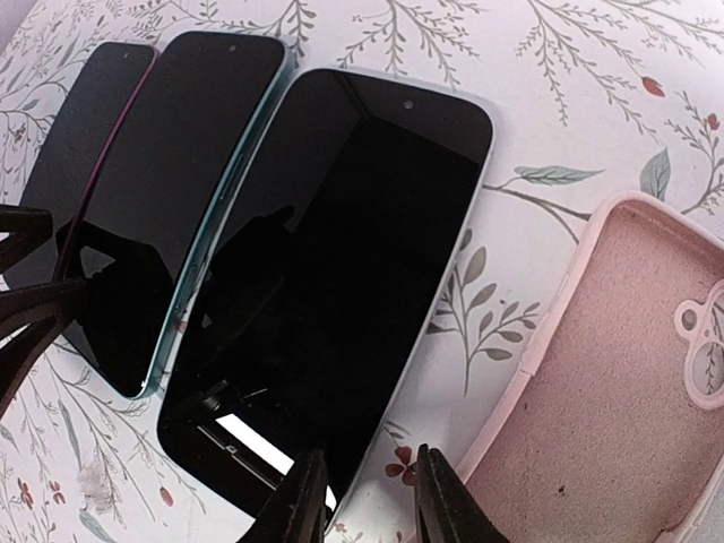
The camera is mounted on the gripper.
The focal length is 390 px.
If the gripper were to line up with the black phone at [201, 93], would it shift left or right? left
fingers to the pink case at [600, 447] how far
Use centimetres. 6.7 centimetres
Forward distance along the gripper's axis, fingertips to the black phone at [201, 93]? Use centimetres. 8.4 centimetres
